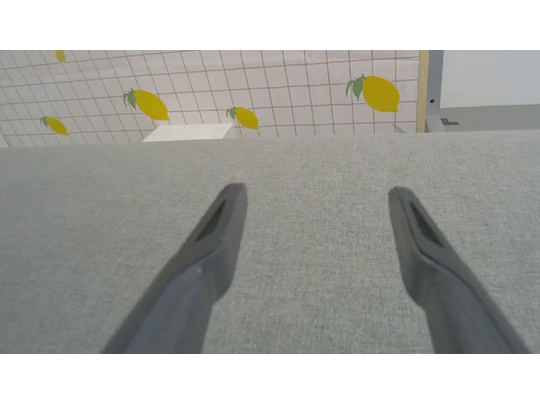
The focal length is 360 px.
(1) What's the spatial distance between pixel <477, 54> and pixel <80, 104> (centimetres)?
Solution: 107.2 cm
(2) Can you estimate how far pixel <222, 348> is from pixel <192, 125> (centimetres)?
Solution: 85.8 cm
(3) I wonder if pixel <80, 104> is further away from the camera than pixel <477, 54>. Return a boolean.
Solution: true
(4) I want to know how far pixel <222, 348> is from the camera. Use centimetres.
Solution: 17.0 cm
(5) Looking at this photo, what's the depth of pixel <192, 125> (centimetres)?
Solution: 96.3 cm
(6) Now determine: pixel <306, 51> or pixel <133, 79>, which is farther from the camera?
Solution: pixel <133, 79>
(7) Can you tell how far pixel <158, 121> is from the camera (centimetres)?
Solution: 98.6 cm
